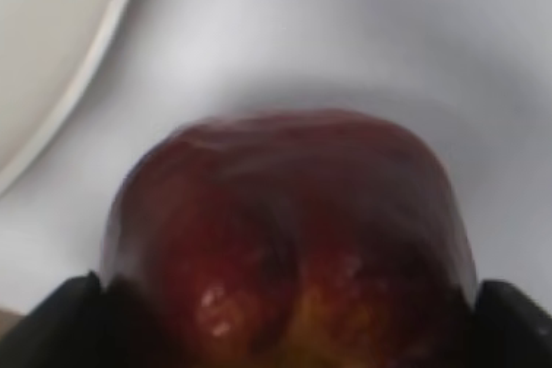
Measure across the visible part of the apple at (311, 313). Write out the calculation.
Real size: about 5.4 cm
Opposite edges: (107, 313), (470, 313)
Apparent size = 470 - 107 = 363 px
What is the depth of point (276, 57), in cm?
16.2
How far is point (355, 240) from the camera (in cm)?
9.4
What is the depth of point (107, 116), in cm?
16.3
